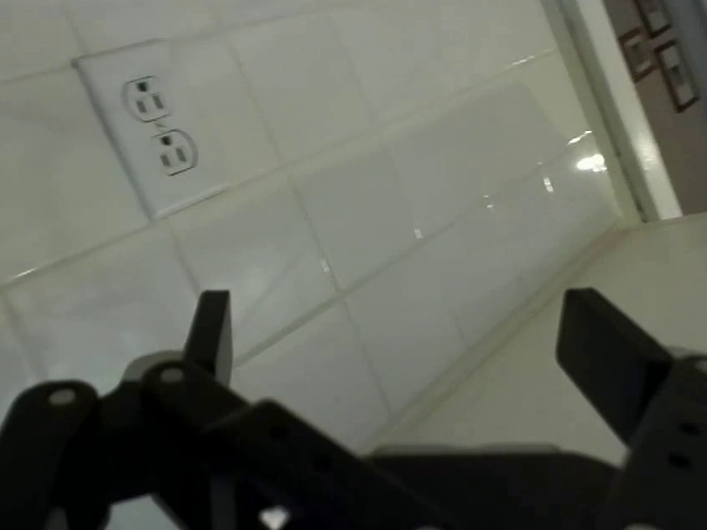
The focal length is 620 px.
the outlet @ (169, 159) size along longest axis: 12.1 cm
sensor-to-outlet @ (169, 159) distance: 44.8 cm
